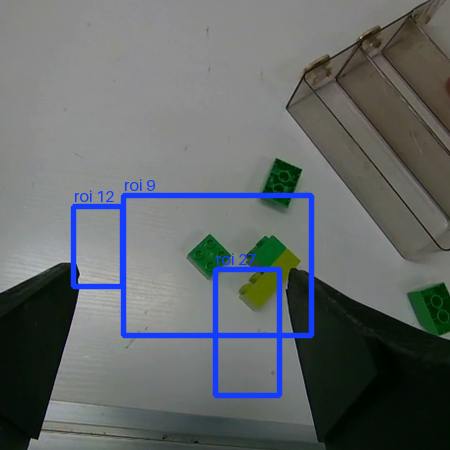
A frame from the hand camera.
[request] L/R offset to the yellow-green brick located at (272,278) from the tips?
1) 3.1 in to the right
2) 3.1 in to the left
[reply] 1
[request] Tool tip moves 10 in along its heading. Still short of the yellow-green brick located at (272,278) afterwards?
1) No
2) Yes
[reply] 1
